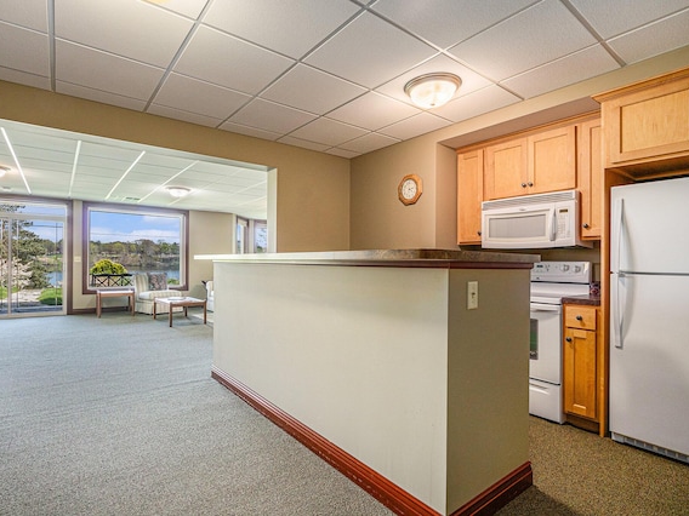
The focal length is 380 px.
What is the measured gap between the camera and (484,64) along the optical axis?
2.51m

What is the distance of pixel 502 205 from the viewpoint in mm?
3417

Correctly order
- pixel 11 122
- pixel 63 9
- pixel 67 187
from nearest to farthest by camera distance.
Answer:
pixel 63 9 → pixel 11 122 → pixel 67 187

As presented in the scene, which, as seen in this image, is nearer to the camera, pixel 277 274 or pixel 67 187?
pixel 277 274

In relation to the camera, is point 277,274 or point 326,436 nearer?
point 326,436

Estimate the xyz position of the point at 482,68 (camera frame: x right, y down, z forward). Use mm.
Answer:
(918, -1267, 2560)

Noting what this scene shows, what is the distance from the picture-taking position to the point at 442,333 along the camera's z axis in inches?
61.1

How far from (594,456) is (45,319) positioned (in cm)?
848

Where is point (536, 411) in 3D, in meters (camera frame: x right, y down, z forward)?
(1.42, 1.13, 2.85)

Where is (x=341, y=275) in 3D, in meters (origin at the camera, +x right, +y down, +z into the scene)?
(-0.02, 0.10, 2.07)

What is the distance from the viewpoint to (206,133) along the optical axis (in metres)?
3.68

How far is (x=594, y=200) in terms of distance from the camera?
2.94 m

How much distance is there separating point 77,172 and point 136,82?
3.43 m

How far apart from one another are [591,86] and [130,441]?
3843 millimetres

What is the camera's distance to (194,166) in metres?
4.96

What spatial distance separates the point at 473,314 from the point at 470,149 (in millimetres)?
2589

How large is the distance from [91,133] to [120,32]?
49.4 inches

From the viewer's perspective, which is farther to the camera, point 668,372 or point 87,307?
point 87,307

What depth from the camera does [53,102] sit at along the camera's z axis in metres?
2.88

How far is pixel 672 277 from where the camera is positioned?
222 cm

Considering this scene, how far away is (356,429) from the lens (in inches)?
77.3

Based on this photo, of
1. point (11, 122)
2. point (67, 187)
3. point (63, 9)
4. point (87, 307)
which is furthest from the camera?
point (87, 307)

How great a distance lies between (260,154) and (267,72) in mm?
1497
